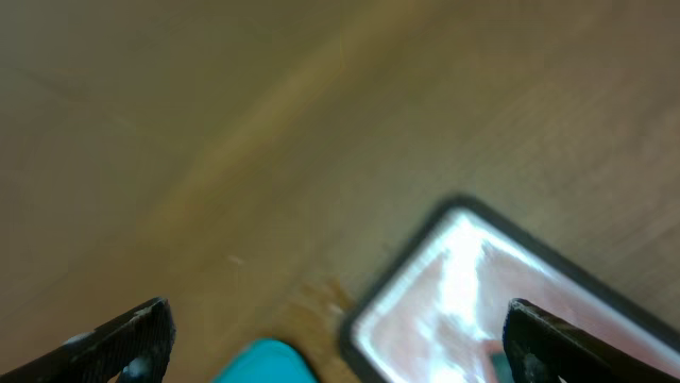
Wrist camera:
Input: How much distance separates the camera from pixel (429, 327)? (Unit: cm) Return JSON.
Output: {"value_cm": 32.1}
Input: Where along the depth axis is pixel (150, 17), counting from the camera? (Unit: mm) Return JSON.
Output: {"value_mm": 390}
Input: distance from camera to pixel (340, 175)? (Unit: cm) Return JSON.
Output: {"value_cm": 43.0}
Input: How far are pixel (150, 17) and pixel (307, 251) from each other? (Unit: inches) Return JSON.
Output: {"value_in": 12.8}
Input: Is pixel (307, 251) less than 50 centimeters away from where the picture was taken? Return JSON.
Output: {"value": true}
